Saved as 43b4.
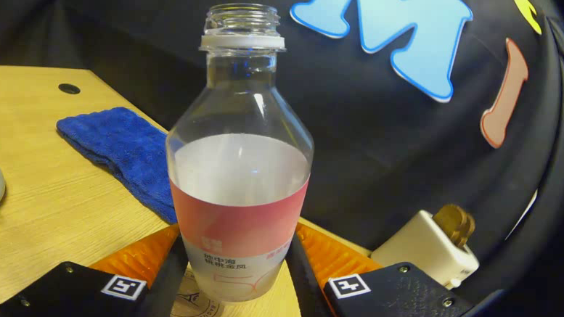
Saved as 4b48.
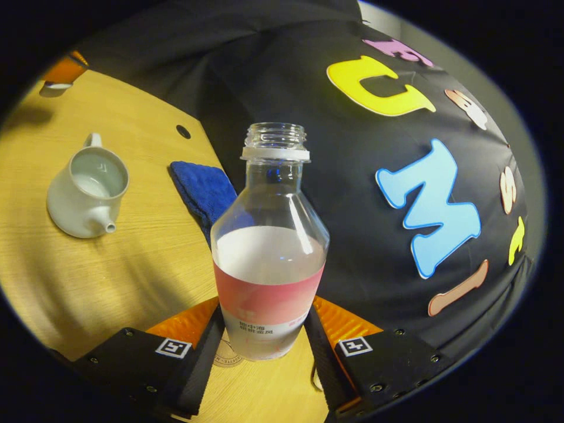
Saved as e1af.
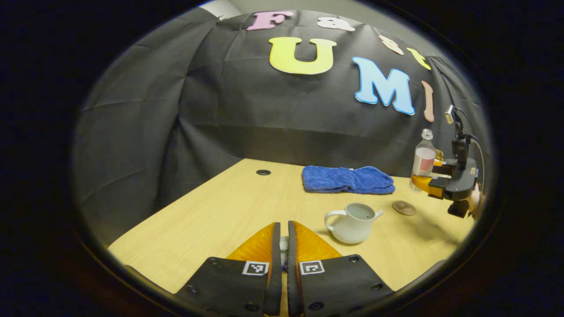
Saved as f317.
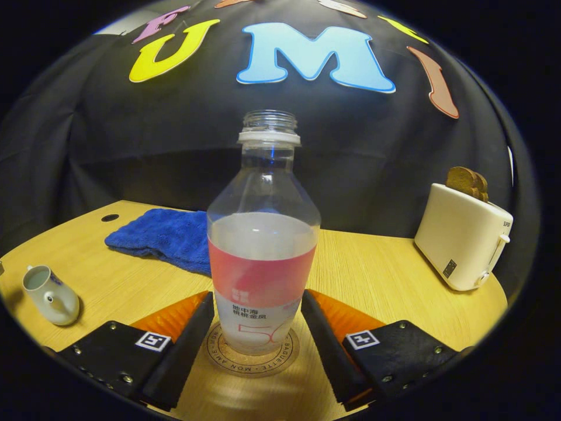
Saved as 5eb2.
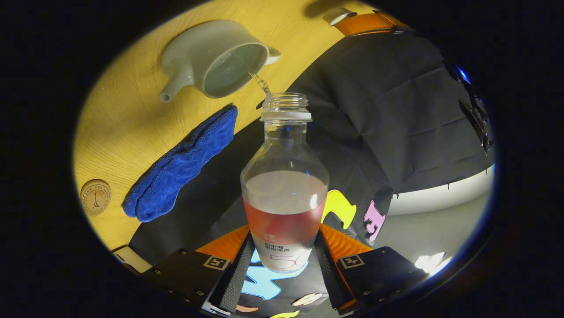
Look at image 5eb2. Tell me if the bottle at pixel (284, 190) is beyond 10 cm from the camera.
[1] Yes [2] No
[2]

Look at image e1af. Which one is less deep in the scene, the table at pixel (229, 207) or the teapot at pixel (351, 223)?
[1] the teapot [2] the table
[1]

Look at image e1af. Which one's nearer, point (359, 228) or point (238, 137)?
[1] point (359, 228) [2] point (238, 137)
[1]

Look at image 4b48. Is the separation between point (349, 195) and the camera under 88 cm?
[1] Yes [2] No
[1]

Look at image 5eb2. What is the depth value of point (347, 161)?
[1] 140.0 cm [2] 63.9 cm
[2]

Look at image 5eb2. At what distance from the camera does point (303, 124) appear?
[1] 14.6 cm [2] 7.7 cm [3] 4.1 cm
[2]

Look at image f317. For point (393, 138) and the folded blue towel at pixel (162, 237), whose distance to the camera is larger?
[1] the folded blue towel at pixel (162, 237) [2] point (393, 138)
[2]

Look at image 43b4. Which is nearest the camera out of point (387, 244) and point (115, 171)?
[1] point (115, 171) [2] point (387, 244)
[1]

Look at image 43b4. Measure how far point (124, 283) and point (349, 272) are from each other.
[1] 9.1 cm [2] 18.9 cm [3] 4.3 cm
[1]

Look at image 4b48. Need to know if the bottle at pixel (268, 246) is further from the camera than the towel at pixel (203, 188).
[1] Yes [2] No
[2]

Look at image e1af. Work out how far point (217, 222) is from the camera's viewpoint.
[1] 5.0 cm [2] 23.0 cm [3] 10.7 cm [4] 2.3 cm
[2]

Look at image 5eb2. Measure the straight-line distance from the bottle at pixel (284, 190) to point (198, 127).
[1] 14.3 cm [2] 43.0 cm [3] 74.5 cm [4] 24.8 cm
[4]

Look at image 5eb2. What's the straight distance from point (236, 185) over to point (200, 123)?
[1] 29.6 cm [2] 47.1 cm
[1]

